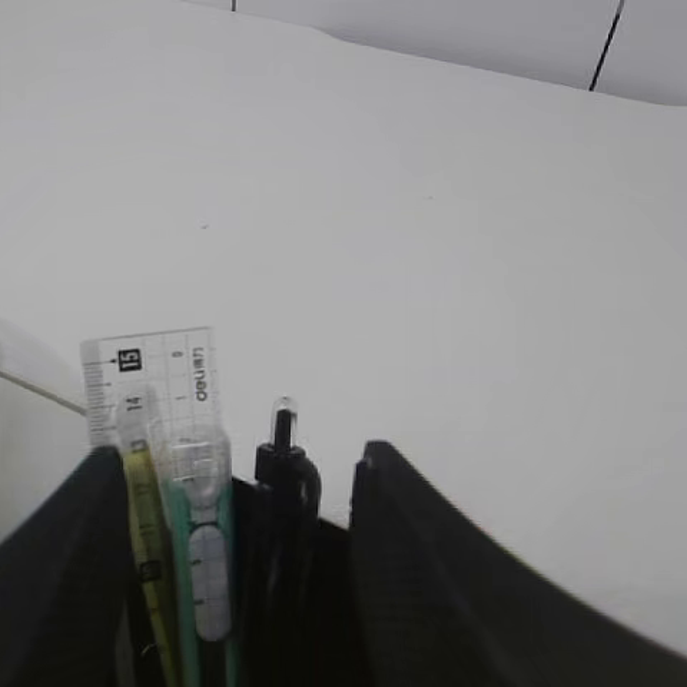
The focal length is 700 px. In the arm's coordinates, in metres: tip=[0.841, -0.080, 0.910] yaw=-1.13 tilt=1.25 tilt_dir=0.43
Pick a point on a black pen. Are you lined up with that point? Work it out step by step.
Black pen: pixel (285, 481)
Going straight down, the gripper lands at: (221, 633)
Gap right in the image ≈ 0.013 m
Gap up in the image ≈ 0.024 m
Image right, in the arm's axes = (cos(yaw), sin(yaw)) = (cos(-1.13), sin(-1.13)) = (0.427, -0.904)
Image up, in the arm's axes = (-sin(yaw), cos(yaw)) = (0.904, 0.427)
Move = gap right · image right + gap up · image up = 0.013 · (0.427, -0.904) + 0.024 · (0.904, 0.427) = (0.027, -0.002) m
Goal = tip + move = (0.841, -0.080) + (0.027, -0.002) = (0.868, -0.082) m
Length of the move = √(0.027² + (-0.002)²) = 0.027 m
Lined up (within 0.02 m)? 0.027 ≥ 0.02, so no
